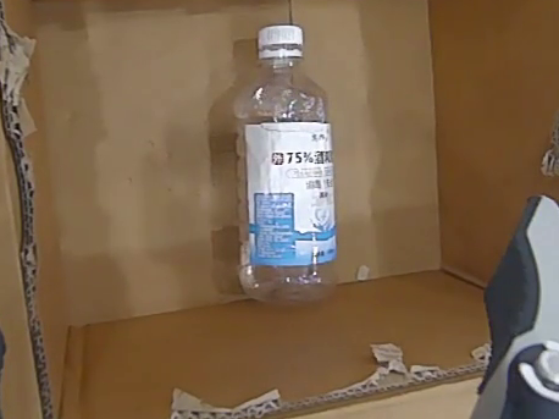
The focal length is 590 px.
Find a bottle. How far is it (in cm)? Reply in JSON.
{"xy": [283, 120], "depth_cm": 36.8}
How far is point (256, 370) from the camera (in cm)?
31.3
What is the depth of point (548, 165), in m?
0.33
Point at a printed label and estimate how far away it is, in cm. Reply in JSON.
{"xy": [289, 174], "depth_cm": 36.8}
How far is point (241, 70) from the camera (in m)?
0.42
